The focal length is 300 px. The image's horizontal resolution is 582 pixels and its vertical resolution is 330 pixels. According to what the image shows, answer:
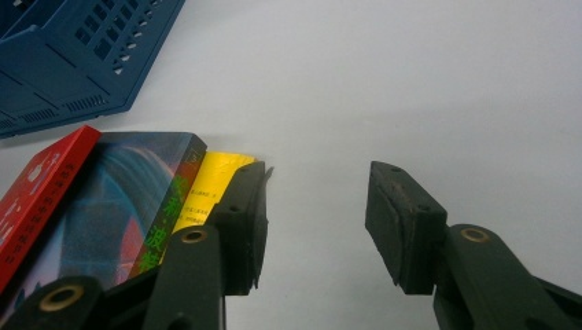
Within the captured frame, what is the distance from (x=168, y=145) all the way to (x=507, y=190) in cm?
18.7

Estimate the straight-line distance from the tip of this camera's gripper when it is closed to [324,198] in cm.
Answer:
5.7

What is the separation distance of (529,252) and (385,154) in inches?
3.03

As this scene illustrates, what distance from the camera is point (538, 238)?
122mm

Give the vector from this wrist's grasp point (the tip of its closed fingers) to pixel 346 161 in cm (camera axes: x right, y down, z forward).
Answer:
(2.4, -1.1, 6.2)

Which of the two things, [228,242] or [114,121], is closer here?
[228,242]

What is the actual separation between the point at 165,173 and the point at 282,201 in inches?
2.81

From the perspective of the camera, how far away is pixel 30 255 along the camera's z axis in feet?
0.604

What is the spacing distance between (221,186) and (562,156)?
172 mm

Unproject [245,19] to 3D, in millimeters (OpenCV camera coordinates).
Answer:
(-46, -150, 304)

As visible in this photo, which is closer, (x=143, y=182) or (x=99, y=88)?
(x=143, y=182)

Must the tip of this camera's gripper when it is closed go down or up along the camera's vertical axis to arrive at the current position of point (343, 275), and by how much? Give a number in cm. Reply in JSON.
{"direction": "down", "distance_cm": 4.4}

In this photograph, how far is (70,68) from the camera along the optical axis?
0.259m

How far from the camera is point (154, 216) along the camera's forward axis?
0.536 ft

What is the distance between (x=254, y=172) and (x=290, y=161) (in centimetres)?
9.2

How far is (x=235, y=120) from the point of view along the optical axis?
230mm

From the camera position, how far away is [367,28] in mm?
227

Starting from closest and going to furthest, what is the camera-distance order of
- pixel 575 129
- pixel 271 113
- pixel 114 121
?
1. pixel 575 129
2. pixel 271 113
3. pixel 114 121

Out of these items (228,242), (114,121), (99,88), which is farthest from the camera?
(114,121)

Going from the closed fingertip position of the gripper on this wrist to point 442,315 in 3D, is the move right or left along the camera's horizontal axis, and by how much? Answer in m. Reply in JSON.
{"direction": "right", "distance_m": 0.026}

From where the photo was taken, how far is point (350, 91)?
20.1cm

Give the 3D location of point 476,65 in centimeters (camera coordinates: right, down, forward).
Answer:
(11.1, -6.0, 17.5)

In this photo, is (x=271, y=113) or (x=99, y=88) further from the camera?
(x=99, y=88)

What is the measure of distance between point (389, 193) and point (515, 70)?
5.57 inches

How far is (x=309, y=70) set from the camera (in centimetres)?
22.7

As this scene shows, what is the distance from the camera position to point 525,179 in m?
0.135

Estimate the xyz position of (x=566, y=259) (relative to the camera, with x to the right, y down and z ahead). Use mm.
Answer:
(108, 36, 116)
